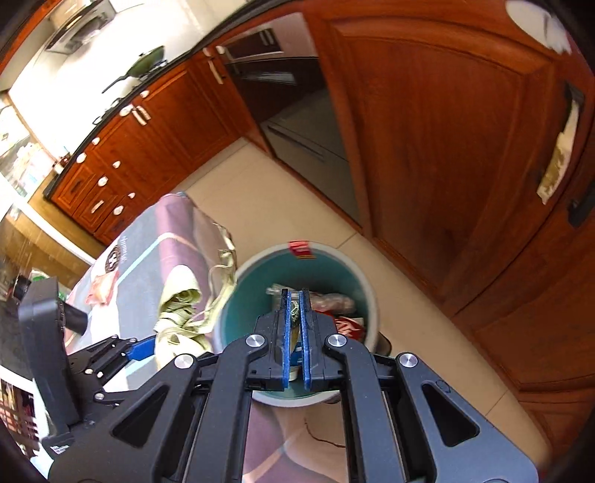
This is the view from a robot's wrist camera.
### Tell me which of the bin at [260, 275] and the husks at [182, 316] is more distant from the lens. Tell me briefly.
The bin, by depth.

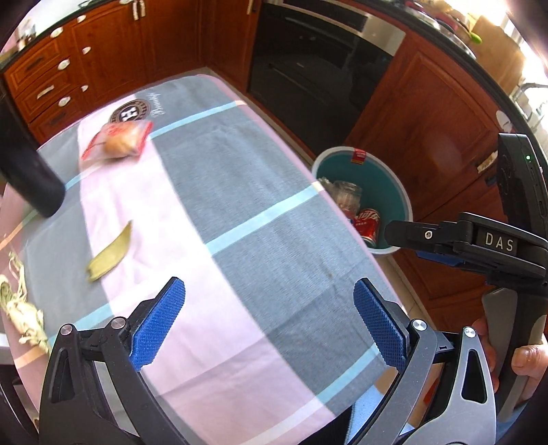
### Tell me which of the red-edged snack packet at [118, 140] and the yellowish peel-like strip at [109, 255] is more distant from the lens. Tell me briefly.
The red-edged snack packet, by depth.

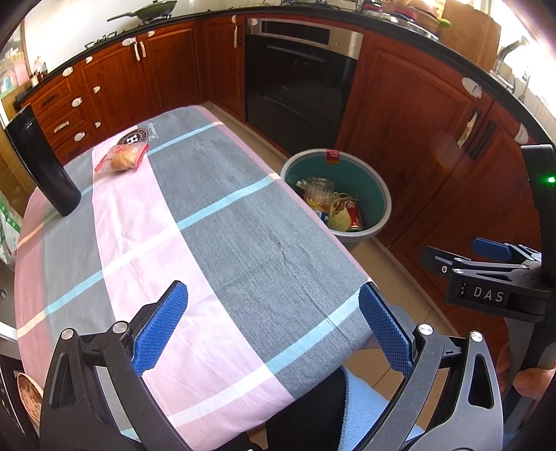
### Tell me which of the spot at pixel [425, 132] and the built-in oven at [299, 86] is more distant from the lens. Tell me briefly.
The built-in oven at [299, 86], by depth.

